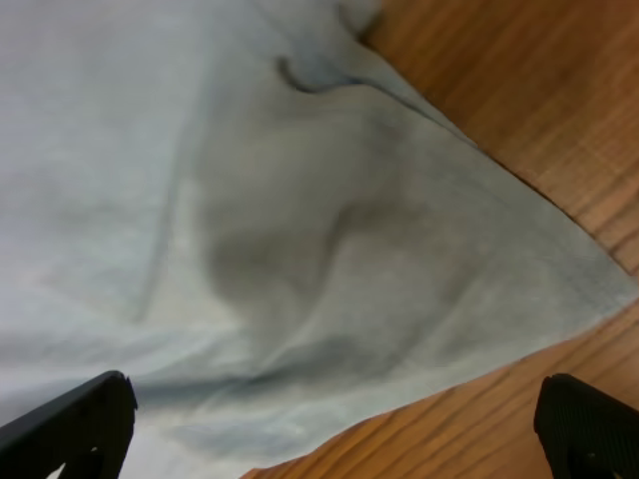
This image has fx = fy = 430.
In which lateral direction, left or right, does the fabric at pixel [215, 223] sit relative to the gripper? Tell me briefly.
left
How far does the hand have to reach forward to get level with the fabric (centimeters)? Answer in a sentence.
I'd say 7.6 cm.
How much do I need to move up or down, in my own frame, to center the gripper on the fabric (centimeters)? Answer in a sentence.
Offset is 0.9 cm up.
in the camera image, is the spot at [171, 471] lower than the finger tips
Yes.
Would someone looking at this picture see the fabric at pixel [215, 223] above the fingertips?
Yes.
